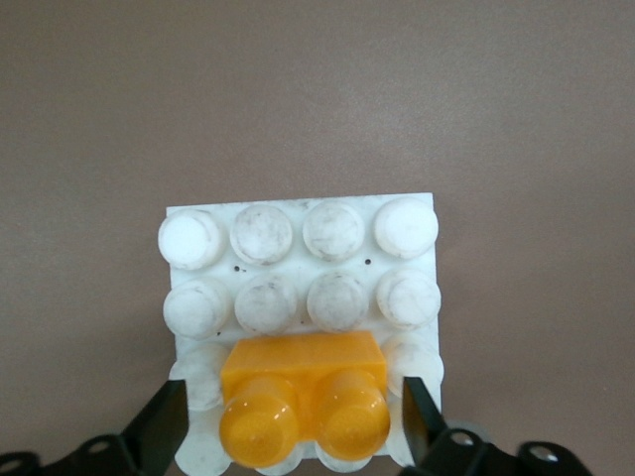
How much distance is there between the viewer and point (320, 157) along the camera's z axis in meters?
0.19

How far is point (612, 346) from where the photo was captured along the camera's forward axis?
192mm

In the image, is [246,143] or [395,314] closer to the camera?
[395,314]

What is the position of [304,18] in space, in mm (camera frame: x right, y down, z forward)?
(-8, -110, 187)

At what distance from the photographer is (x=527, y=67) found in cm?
18.7

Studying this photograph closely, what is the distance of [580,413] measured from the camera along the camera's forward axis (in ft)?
0.64

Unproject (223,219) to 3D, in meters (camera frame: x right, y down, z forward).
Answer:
(-0.045, -0.011, 0.178)

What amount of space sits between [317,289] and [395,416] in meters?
0.06

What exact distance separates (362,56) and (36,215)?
0.18 metres

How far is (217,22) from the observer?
0.19 metres

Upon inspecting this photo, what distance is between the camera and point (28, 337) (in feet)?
0.64

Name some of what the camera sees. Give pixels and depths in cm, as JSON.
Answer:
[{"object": "brown table", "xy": [317, 89], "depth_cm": 18.9}, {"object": "yellow block", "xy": [303, 398], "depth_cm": 14.5}]

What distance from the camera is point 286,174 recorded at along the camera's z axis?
7.55 inches

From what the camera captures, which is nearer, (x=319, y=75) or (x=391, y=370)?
(x=391, y=370)

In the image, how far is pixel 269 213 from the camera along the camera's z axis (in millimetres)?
176

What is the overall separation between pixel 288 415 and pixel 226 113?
0.14 meters

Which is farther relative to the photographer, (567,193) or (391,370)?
(567,193)

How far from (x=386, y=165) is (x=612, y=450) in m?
0.18
